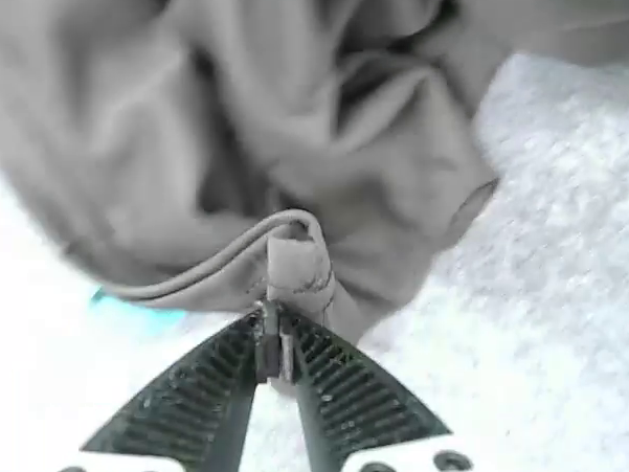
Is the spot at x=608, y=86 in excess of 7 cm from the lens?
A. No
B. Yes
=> B
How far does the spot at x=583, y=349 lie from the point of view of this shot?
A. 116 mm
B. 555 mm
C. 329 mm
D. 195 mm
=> D
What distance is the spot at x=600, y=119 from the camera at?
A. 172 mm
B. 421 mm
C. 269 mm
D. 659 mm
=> A
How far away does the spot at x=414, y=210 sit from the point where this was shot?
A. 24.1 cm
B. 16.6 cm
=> B
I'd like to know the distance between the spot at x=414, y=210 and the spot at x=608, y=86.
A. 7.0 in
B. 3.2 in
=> B
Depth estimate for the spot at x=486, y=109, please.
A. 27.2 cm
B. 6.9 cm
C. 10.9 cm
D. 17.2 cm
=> D
